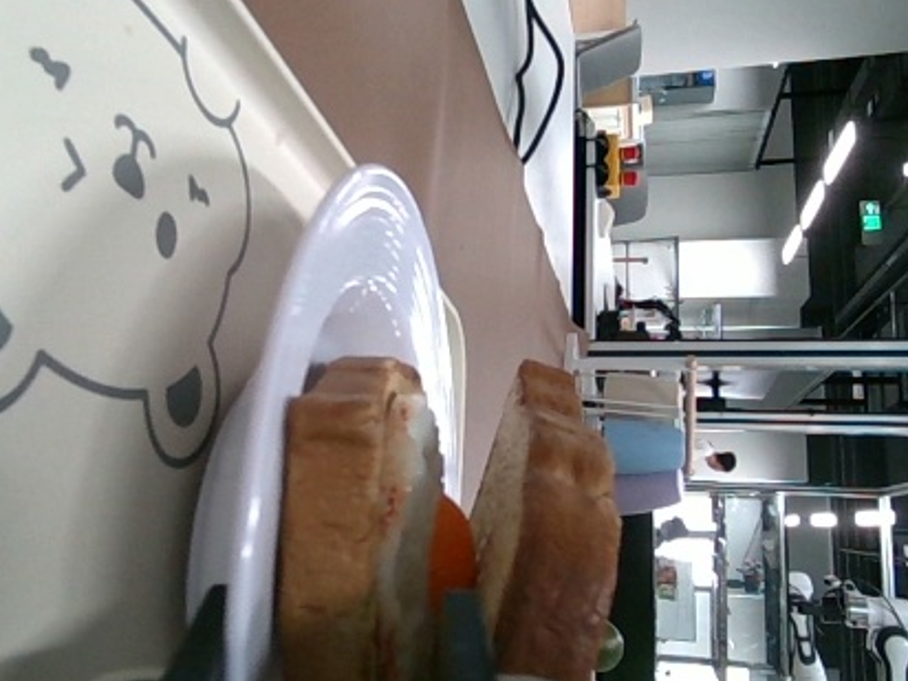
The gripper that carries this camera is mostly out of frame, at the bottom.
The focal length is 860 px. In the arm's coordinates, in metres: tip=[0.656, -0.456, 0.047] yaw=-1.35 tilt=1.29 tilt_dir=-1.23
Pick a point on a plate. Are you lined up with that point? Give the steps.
Plate: pixel (360, 294)
Where the gripper would land if lowered straight down: (341, 665)
Gap right in the image ≈ 0.059 m
Gap up in the image ≈ 0.077 m
Image right, in the arm's axes = (cos(yaw), sin(yaw)) = (cos(-1.35), sin(-1.35)) = (0.219, -0.976)
Image up, in the arm's axes = (-sin(yaw), cos(yaw)) = (0.976, 0.219)
Move = gap right · image right + gap up · image up = 0.059 · (0.219, -0.976) + 0.077 · (0.976, 0.219) = (0.088, -0.041) m
Target = tip + move = (0.656, -0.456) + (0.088, -0.041) = (0.744, -0.497) m
Distance to move = √(0.088² + (-0.041)²) = 0.097 m
Lined up (within 0.02 m)? 0.097 ≥ 0.02, so no
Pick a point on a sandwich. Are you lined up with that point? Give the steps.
Sandwich: pixel (371, 532)
Where the gripper would land if lowered straight down: (341, 665)
Gap right in the image ≈ -0.008 m, ignoring height (the point only appears right of the landing spot because of the viewpoint)
Gap up in the image ≈ 0.027 m
Image right, in the arm's axes = (cos(yaw), sin(yaw)) = (cos(-1.35), sin(-1.35)) = (0.219, -0.976)
Image up, in the arm's axes = (-sin(yaw), cos(yaw)) = (0.976, 0.219)
Move = gap right · image right + gap up · image up = -0.008 · (0.219, -0.976) + 0.027 · (0.976, 0.219) = (0.025, 0.014) m
Target = tip + move = (0.656, -0.456) + (0.025, 0.014) = (0.681, -0.442) m
Distance to move = √(0.025² + 0.014²) = 0.029 m
Lined up (within 0.02 m)? 0.029 ≥ 0.02, so no
